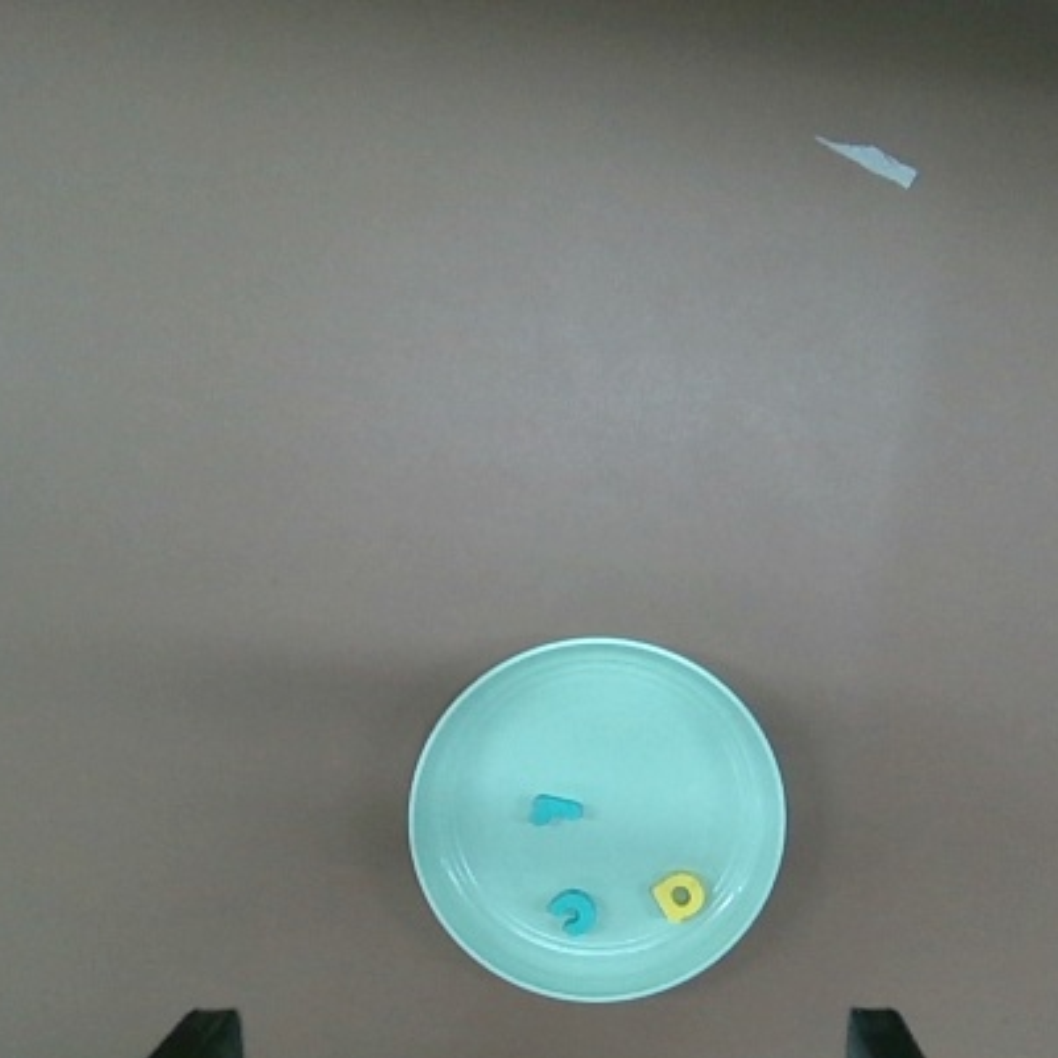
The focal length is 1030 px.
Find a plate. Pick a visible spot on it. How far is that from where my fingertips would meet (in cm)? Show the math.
Where the fingertips would meet: pixel (548, 1031), depth ≈ 16.4 cm
Plate: pixel (594, 790), depth ≈ 55.9 cm
Ahead = object depth − fingertip depth = 55.9 − 16.4 = 39.5 cm
Right of the fingertips ≈ 0.1 cm
Down from the fingertips ≈ 1.7 cm
Straight-line distance = √(ahead² + right² + down²) = √(39.5² + 0.1² + 1.7²) = 39.5 cm
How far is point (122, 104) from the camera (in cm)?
51.2
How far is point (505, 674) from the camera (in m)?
0.53
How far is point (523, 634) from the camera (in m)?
0.55
